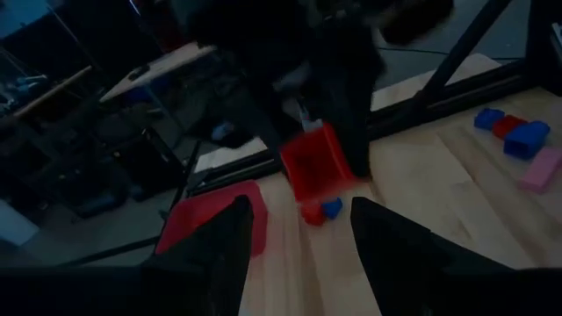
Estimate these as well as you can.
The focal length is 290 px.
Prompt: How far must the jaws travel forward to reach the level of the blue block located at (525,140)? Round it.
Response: Moving straight along its axis, the tool tip reaches the level of the blue block located at (525,140) after 29 cm.

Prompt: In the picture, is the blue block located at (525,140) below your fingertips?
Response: No.

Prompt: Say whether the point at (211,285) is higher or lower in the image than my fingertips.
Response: In the image, the point at (211,285) appears lower than the fingertips.

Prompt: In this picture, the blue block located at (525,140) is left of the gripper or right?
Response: Horizontally, the blue block located at (525,140) is offset from the gripper to the right.

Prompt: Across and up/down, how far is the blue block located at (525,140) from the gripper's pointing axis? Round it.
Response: The alignment correction needed for the blue block located at (525,140) in the end effector's frame is 33 cm right and 5 cm down.

